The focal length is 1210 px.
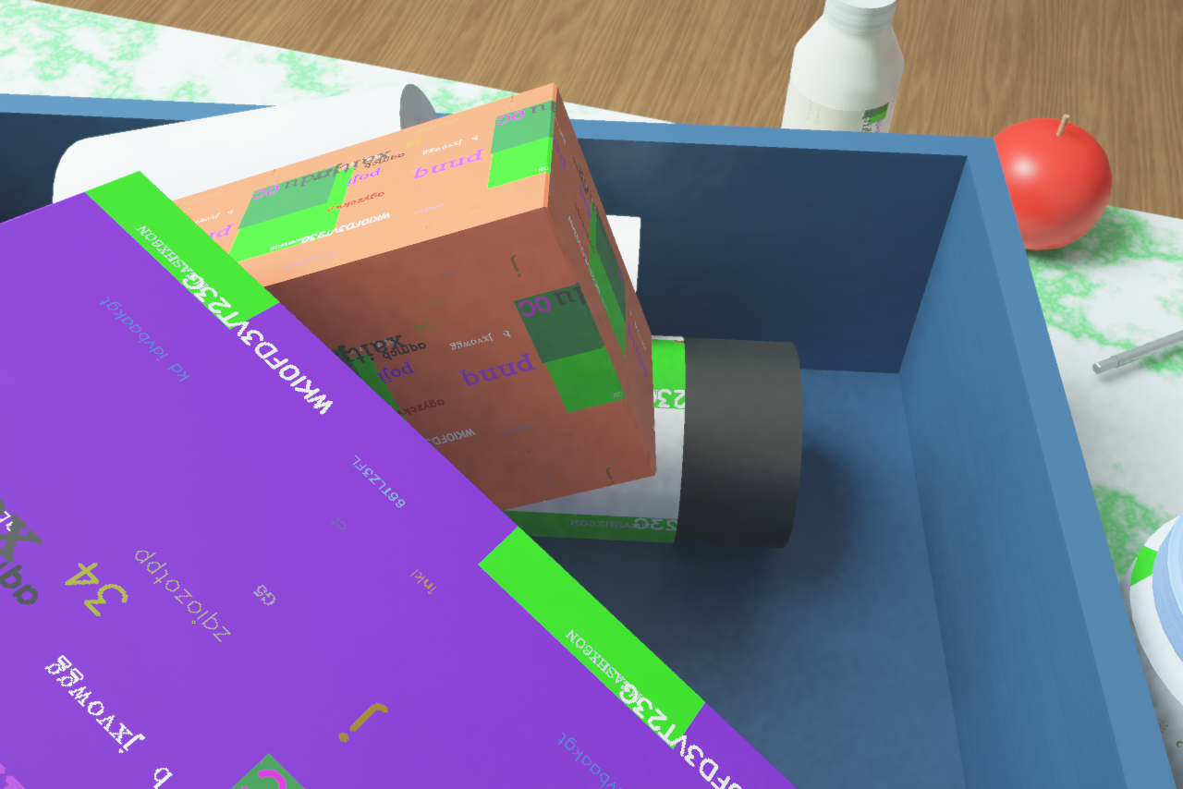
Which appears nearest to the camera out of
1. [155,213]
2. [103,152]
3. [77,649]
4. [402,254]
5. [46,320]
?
[77,649]

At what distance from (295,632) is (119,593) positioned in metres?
0.031

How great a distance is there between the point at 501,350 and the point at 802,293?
21.5cm

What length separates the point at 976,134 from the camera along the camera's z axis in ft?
5.483

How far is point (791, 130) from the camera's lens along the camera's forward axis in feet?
1.445

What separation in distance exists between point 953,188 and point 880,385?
0.337ft

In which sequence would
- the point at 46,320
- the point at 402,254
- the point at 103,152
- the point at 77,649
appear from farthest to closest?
the point at 103,152 → the point at 402,254 → the point at 46,320 → the point at 77,649

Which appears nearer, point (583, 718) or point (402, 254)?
point (583, 718)

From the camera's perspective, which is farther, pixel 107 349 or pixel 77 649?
pixel 107 349

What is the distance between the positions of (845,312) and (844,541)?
3.78 inches

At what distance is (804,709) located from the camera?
0.417m

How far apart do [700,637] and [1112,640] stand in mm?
162

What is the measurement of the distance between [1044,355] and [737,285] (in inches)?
5.72

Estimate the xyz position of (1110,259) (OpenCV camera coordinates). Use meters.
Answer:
(0.248, -0.065, 0.577)

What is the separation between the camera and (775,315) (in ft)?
1.634

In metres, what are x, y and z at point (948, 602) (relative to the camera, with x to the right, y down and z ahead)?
(0.127, 0.074, 0.429)

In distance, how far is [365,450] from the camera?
249 mm

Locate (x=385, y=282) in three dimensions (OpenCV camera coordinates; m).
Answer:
(-0.050, -0.027, 0.292)

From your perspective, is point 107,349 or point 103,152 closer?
point 107,349

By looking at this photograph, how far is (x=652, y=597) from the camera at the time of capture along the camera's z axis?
445 mm

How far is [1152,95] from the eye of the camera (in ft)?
5.709

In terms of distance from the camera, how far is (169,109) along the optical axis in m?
0.441

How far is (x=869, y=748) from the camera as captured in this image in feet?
1.339
